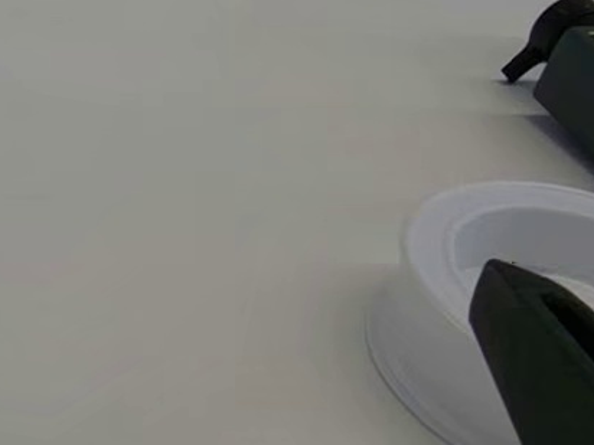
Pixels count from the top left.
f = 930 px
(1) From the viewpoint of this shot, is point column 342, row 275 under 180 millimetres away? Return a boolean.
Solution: False
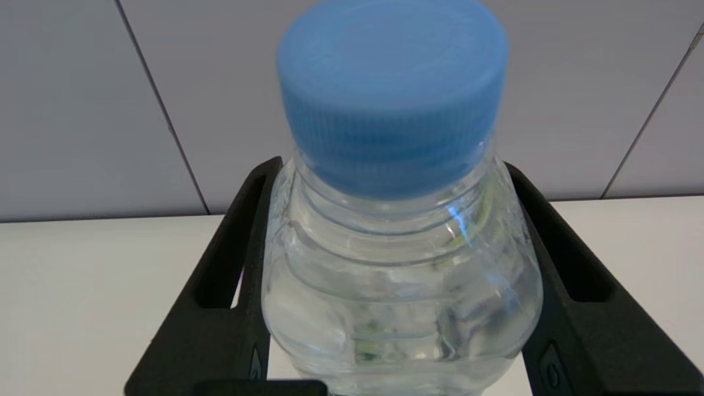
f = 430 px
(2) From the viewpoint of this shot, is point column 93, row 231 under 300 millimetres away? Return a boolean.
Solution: False
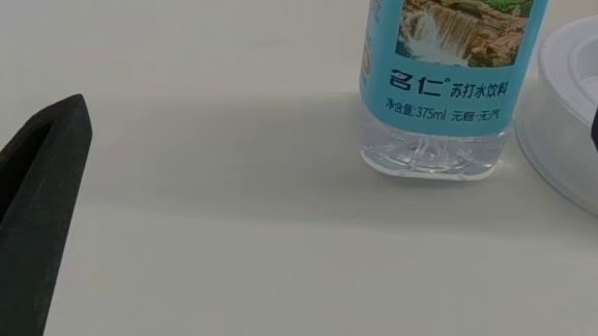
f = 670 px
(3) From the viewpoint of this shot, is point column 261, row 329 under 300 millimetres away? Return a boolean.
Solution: True
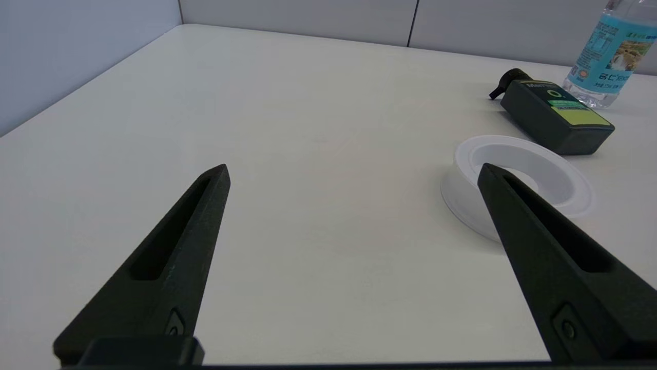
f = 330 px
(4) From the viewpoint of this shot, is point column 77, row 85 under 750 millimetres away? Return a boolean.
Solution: True
